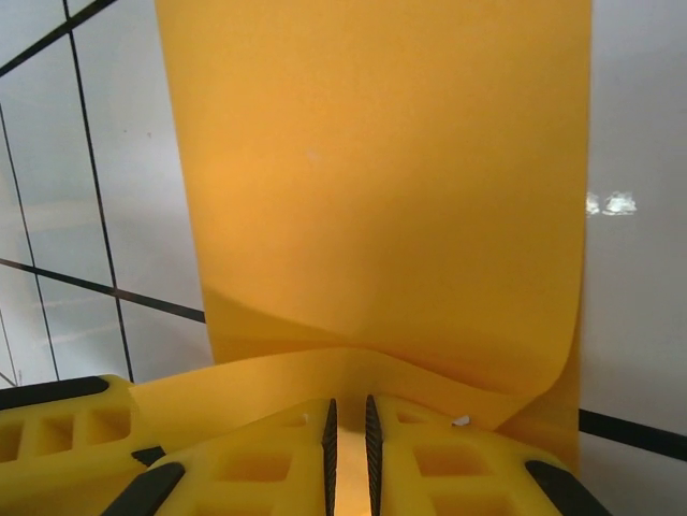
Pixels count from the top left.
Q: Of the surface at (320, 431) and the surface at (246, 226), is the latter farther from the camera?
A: yes
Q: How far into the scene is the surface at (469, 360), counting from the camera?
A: roughly 7.8 cm
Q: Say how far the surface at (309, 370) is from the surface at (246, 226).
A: roughly 4.0 cm
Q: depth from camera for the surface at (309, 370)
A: roughly 10.1 cm
